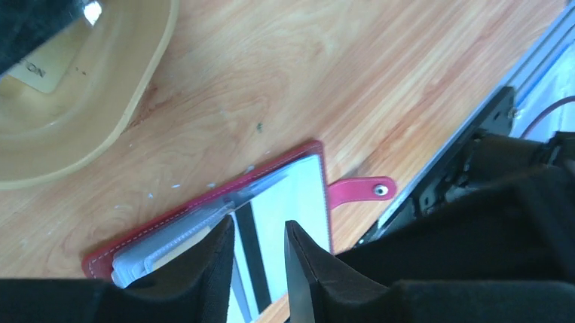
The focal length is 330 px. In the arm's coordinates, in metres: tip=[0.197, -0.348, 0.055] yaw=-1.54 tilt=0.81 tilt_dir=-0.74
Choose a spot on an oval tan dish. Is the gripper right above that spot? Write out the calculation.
Oval tan dish: at (35, 132)
Spot straight below the gripper: (215, 196)
Error right in the image: about -0.078 m
Error up in the image: about 0.043 m
Image right, in the arm's axes = (cos(yaw), sin(yaw)) = (cos(-1.54), sin(-1.54)) = (0.031, -1.000)
Image up, in the arm's axes = (-sin(yaw), cos(yaw)) = (1.000, 0.031)
Move = error right * image right + error up * image up = -0.078 * (0.031, -1.000) + 0.043 * (1.000, 0.031) = (0.041, 0.079) m
Target = tip + move = (0.197, -0.348) + (0.041, 0.079) = (0.238, -0.269) m
Distance to move = sqrt(0.041^2 + 0.079^2) = 0.089 m
Lined up (within 0.02 m)? 0.089 >= 0.02, so no
